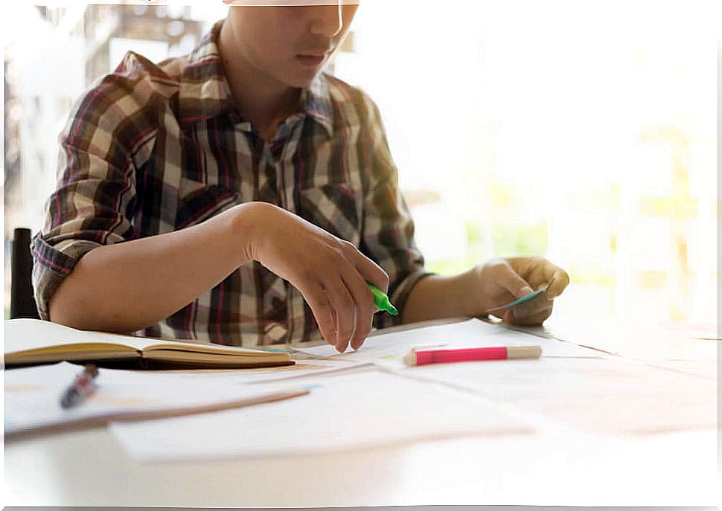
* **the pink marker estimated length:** 12.3 centimeters
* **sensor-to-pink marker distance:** 87.2 centimeters
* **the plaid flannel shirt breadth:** 45.3 centimeters
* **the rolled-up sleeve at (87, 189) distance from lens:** 103.6 centimeters
